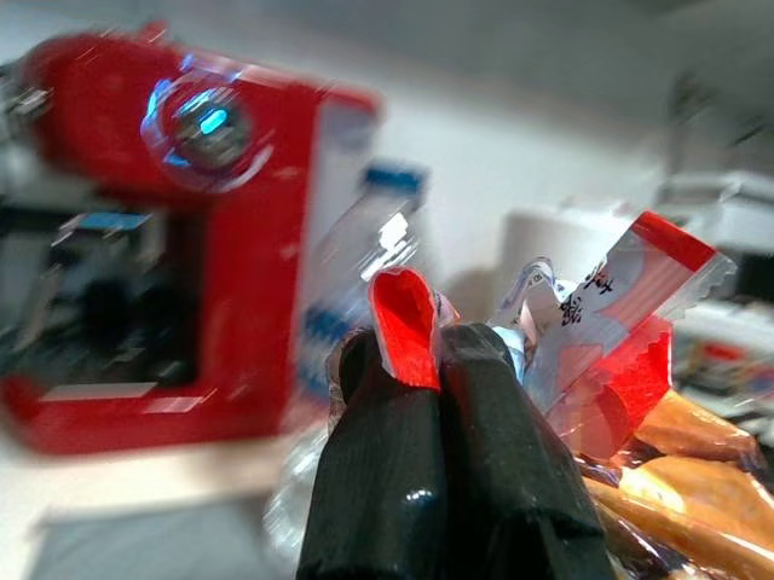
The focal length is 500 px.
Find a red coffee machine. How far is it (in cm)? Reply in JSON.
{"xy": [157, 331], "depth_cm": 41.7}
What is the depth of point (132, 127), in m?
0.294
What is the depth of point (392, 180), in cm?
22.6
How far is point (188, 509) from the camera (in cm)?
29.7
